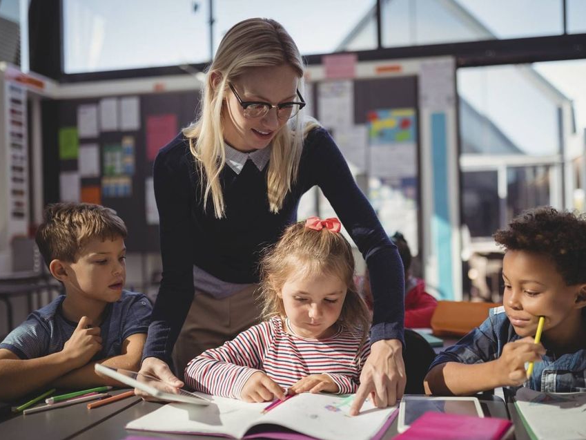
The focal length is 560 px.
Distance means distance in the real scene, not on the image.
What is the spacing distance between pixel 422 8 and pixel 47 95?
309 centimetres

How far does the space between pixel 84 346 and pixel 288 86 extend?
2.33 ft

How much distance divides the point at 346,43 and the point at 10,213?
289 centimetres

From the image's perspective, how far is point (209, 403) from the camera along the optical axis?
1.02 meters

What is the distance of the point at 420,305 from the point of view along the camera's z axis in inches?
86.5

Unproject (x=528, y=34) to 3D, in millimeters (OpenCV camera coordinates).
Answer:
(1682, -1321, 3961)

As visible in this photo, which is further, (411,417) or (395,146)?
(395,146)

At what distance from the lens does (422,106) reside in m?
4.10

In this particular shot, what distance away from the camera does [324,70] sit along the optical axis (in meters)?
4.24

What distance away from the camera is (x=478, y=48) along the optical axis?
4.03 m

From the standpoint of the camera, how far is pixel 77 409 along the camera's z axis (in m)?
1.03

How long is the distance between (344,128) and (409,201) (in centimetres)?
75

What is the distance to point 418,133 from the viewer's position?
4123 mm

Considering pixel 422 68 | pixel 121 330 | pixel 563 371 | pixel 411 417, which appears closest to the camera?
pixel 411 417

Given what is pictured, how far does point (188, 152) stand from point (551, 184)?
4256mm

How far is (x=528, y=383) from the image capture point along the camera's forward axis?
112 cm

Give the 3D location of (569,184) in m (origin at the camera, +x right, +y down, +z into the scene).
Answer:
(2.32, -0.30, 4.66)

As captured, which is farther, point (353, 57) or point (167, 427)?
point (353, 57)

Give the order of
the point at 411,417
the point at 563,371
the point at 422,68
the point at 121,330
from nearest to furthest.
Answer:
1. the point at 411,417
2. the point at 563,371
3. the point at 121,330
4. the point at 422,68

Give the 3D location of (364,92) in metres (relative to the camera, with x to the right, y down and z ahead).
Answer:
(0.54, -0.96, 4.20)

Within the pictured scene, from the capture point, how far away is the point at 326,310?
123 cm

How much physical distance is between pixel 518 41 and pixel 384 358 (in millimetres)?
3597
